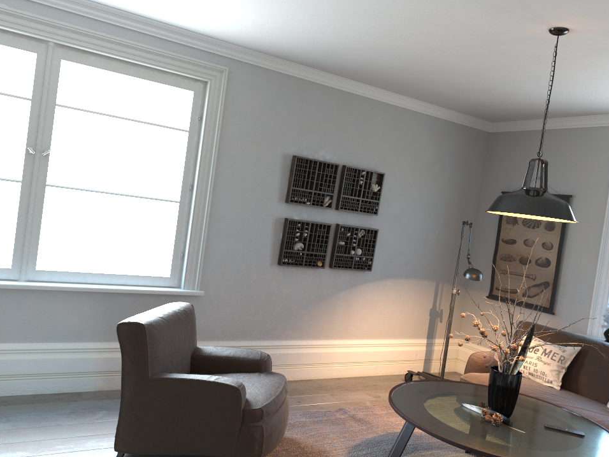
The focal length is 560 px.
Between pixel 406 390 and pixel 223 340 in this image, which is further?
pixel 223 340

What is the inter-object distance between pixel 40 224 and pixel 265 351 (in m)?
2.11

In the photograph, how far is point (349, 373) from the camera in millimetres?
5424

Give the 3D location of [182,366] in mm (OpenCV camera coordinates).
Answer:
(-761, 858, 3517)

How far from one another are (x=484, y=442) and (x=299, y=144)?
2.91 meters

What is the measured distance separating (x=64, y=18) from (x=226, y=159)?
1.51m

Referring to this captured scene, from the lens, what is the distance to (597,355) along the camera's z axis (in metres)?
4.35

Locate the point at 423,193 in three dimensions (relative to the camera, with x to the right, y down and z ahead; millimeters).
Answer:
(1210, -357, 5761)

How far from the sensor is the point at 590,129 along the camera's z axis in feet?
17.2

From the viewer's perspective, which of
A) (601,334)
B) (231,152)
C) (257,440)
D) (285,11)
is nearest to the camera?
(257,440)

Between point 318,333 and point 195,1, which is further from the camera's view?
point 318,333

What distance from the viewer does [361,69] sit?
464 cm

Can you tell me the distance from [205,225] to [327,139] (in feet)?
4.56

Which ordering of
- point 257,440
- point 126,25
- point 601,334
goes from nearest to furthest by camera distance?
point 257,440 < point 126,25 < point 601,334

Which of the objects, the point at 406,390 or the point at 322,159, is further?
the point at 322,159

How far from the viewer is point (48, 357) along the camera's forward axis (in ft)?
13.0

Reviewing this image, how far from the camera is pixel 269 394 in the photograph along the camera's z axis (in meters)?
3.24

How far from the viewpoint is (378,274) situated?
555 cm

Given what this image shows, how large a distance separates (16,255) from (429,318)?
158 inches

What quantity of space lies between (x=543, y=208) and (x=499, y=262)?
9.70ft

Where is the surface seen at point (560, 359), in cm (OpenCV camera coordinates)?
(200, 103, 442)

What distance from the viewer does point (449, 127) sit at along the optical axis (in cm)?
587

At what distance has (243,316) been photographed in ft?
15.7
